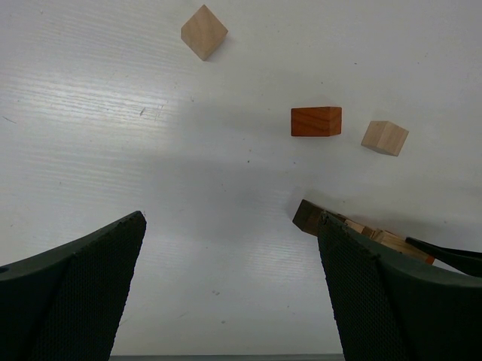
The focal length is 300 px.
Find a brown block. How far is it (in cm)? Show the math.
Position in the image: (203, 33)
Edge pixels: (189, 47), (217, 19)
Size in pixels = sqrt((217 - 189)^2 + (47 - 19)^2) = 40 px
True size ≈ 3.5 cm
Distance = focal length * true size / size in pixels = 300 * 3.5 / 40 = 26.2 cm
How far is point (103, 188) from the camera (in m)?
0.291
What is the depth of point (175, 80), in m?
0.284
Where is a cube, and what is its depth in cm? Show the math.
Position in the image: (385, 137)
Edge pixels: (367, 129), (402, 145)
Size in pixels = sqrt((402 - 367)^2 + (145 - 129)^2) = 38 px
True size ≈ 4.1 cm
Distance = focal length * true size / size in pixels = 300 * 4.1 / 38 = 32.4 cm
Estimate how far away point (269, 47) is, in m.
0.296
